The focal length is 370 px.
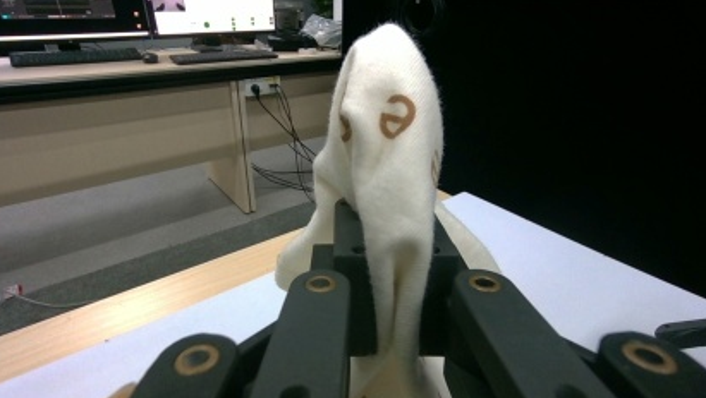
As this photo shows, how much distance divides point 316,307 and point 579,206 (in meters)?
1.156

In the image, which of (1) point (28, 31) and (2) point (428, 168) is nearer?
(2) point (428, 168)

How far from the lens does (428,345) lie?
0.084m

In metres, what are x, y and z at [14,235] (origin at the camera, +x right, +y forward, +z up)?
(-1.586, 1.710, -0.173)

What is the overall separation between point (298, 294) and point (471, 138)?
1.290 metres

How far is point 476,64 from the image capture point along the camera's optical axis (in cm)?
118.2

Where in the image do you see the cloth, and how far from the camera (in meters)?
[389, 174], 0.080 meters

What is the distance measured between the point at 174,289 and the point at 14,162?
1.220m

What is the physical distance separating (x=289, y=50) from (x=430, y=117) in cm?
196.7

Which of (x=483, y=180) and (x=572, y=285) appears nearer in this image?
(x=572, y=285)

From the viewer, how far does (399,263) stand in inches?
3.13

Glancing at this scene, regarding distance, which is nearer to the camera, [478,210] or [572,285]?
[572,285]

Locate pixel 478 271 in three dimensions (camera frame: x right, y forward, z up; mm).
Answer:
(25, 76, -15)

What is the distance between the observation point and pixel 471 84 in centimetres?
121.6

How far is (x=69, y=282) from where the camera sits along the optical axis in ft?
4.749

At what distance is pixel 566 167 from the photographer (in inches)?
40.74

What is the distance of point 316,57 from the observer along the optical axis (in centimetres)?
167.8

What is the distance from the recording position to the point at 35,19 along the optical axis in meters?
1.433
